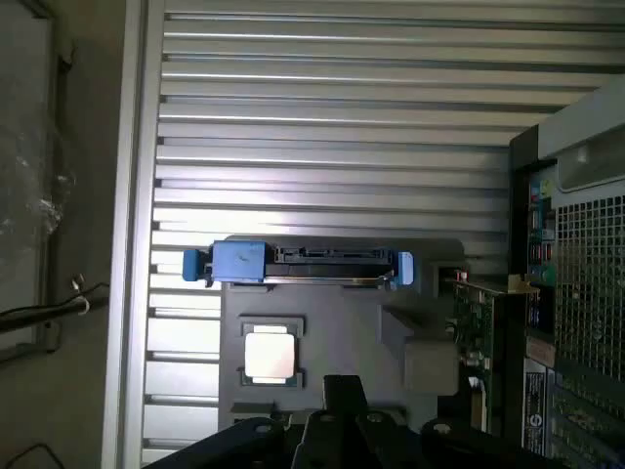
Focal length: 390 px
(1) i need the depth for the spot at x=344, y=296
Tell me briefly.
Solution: I'd estimate 338 mm.
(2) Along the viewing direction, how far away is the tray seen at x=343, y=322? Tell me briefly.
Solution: The tray seen at x=343, y=322 sits about 337 mm away.
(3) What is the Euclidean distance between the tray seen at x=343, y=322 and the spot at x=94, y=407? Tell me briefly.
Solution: My estimate is 1177 mm.
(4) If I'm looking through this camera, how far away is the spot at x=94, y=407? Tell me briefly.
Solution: The depth is 1172 mm.
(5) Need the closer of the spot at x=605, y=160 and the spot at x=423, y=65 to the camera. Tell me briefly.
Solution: The closer one is the spot at x=605, y=160.
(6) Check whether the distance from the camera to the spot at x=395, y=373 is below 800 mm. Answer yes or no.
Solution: Yes
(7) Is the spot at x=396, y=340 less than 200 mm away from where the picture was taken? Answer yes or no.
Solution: No
